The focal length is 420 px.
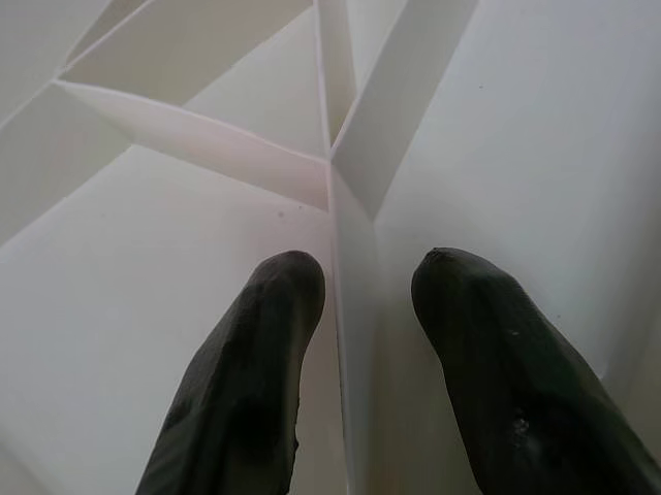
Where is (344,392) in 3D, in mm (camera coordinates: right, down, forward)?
(2, 30, 87)

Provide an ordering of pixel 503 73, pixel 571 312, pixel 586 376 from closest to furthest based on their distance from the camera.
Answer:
1. pixel 586 376
2. pixel 571 312
3. pixel 503 73

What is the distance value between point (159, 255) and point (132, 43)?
87 millimetres

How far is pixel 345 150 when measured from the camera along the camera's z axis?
118 millimetres

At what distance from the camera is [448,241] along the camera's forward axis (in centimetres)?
11.7

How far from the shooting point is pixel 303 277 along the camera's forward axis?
8.8cm

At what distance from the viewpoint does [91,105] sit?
6.67 inches

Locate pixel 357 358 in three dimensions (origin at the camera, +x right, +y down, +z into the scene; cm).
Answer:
(0.5, 2.5, 9.3)

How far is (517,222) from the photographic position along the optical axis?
0.373 feet

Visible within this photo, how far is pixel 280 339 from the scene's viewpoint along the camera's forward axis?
6.9 centimetres

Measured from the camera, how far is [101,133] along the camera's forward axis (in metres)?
0.172

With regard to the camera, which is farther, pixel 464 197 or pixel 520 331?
pixel 464 197

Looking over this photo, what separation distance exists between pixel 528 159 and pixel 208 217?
0.105m

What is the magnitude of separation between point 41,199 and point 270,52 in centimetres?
11.4

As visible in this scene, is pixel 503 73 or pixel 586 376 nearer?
pixel 586 376

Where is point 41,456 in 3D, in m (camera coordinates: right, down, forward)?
(-0.087, 0.062, 0.123)

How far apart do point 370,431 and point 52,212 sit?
16.3cm

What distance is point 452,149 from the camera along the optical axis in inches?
5.06

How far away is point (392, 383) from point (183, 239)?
0.299 ft

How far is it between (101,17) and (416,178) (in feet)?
0.460

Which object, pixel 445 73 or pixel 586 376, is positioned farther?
pixel 445 73

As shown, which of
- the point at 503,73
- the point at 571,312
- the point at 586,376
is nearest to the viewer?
the point at 586,376

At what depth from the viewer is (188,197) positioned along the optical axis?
0.154 metres
